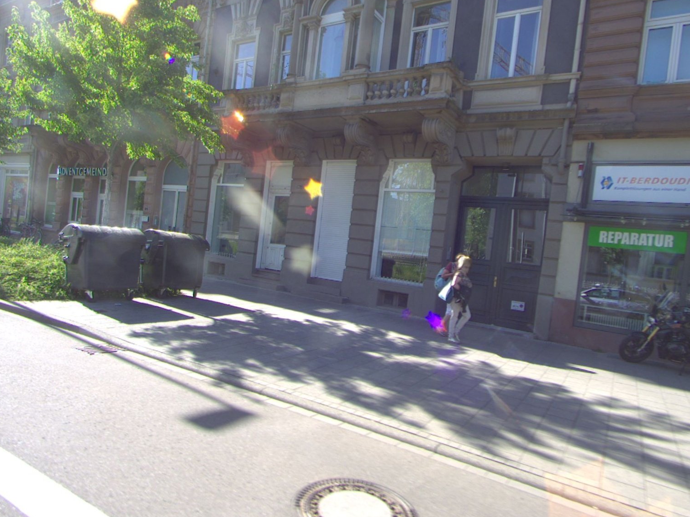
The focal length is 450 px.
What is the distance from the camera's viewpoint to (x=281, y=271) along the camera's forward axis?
13785mm

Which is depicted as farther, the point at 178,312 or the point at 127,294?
the point at 127,294

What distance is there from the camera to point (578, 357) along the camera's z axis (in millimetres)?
8121

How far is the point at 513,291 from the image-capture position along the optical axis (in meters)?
10.7

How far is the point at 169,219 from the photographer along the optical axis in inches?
682

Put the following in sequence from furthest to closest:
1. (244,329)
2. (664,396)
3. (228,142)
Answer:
1. (228,142)
2. (244,329)
3. (664,396)

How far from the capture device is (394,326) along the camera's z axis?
31.2ft

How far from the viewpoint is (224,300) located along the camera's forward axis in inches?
420

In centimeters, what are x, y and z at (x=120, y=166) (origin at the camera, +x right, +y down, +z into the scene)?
(-910, -358, 1854)

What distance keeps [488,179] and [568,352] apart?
6.44 meters

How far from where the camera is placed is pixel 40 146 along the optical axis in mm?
20132

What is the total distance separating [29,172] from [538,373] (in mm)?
25525

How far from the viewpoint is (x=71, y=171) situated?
20.2m

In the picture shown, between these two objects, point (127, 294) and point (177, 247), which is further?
point (177, 247)

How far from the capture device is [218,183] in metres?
15.9

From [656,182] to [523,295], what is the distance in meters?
3.53

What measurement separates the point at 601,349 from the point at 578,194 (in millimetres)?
3104

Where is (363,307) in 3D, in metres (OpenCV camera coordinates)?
(0.49, 1.23, 11.73)

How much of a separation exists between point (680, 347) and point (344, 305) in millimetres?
7081

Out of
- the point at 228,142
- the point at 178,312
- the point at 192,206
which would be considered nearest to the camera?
the point at 178,312

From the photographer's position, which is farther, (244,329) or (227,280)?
(227,280)

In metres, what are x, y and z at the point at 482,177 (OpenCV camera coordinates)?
(4.00, -2.26, 13.03)

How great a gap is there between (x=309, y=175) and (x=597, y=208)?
24.8ft
